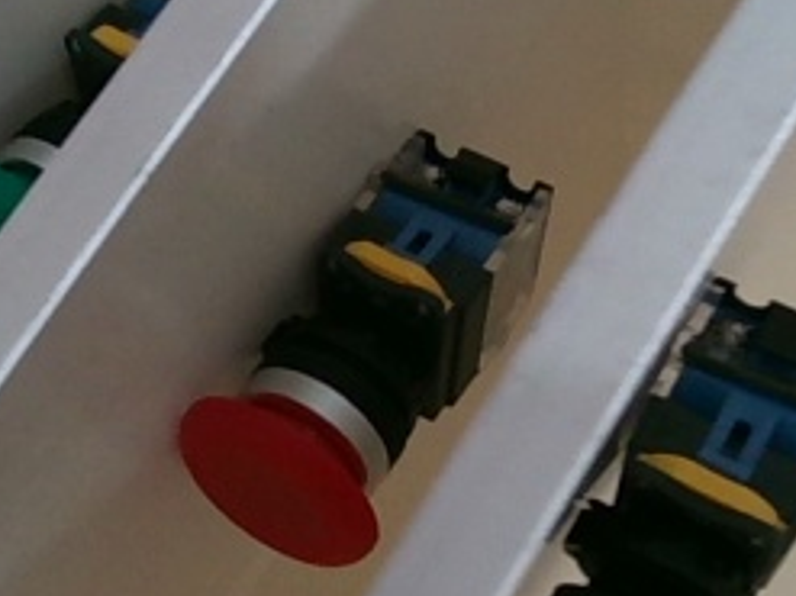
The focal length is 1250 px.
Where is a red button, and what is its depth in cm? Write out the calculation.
Position in the image: (278, 475)
Opposite edges: (195, 405), (371, 546)
Apparent span = sqrt((371 - 195)^2 + (546 - 405)^2) = 226 px
Physical span: about 3.9 cm
Depth = focal length * physical span / apparent span = 1250 * 3.9 / 226 = 21.6 cm
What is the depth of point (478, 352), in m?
0.231
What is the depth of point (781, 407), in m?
0.197
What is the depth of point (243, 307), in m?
0.208
